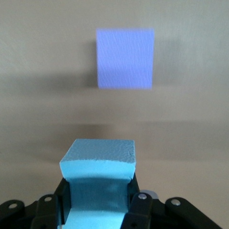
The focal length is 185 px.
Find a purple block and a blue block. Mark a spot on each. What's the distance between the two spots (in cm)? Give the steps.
Purple block: at (125, 58), depth ≈ 19.0 cm
Blue block: at (98, 155), depth ≈ 14.0 cm
Difference in the image plane ≈ 9.2 cm
Depth difference = 19.0 - 14.0 = 5.0 cm
Total distance = sqrt(difference in the image plane^2 + depth difference^2) = sqrt(9.2^2 + 5.0^2) = 10.5 cm
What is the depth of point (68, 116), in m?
0.275
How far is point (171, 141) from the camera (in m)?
0.275
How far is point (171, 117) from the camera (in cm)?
26.5
